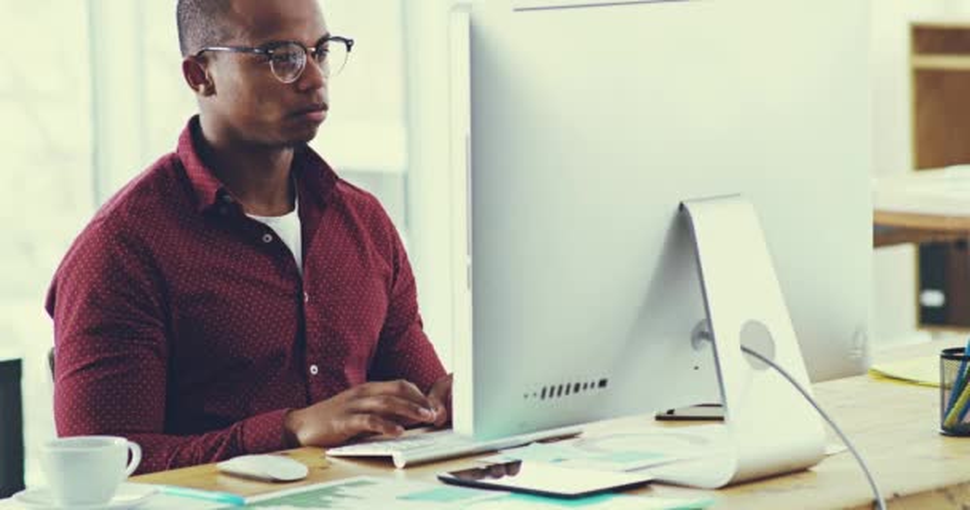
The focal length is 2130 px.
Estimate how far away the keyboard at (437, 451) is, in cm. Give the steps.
Edge pixels: (325, 453), (581, 429)
Actual size across the view ≈ 30.4 cm
Apparent size = √((581 − 325)² + (453 − 429)²) = 257 px
Depth = focal length × actual size / apparent size = 2130 × 30.4 / 257 = 252.0 cm
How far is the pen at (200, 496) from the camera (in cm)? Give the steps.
Edge pixels: (156, 486), (246, 502)
Actual size across the view ≈ 9.9 cm
Apparent size = √((246 − 156)² + (502 − 486)²) = 91 px
Depth = focal length × actual size / apparent size = 2130 × 9.9 / 91 = 231.7 cm
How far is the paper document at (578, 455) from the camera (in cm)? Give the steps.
Edge pixels: (495, 460), (687, 455)
Actual size across the view ≈ 22.3 cm
Apparent size = √((687 − 495)² + (460 − 455)²) = 192 px
Depth = focal length × actual size / apparent size = 2130 × 22.3 / 192 = 247.4 cm
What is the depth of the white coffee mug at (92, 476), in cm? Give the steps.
Edge pixels: (43, 460), (141, 460)
Actual size across the view ≈ 10.1 cm
Apparent size = 141 − 43 = 98 px
Depth = focal length × actual size / apparent size = 2130 × 10.1 / 98 = 219.5 cm
